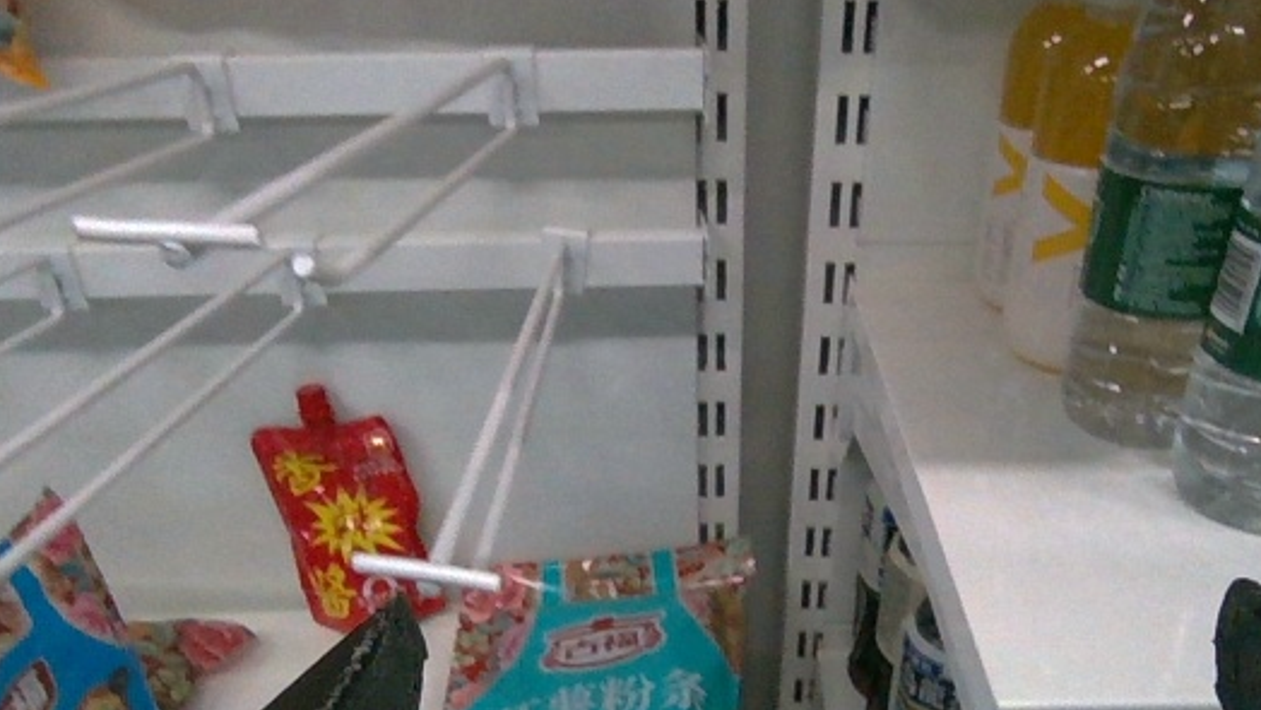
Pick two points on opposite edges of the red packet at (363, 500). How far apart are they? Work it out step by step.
Real size ≈ 8.7 cm
Endpoints: (288, 527), (413, 483)
Size in the image = √((413 − 288)² + (527 − 483)²) = 133 px
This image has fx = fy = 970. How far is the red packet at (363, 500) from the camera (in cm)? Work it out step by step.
Distance = focal length × real size ÷ size in the image = 970 × 8.7 ÷ 133 = 63.5 cm
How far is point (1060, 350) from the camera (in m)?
0.461
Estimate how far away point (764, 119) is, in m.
0.543
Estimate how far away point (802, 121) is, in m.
0.546
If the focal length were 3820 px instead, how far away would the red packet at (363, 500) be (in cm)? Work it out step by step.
Distance = focal length × real size ÷ size in the image = 3820 × 8.7 ÷ 133 = 249.9 cm
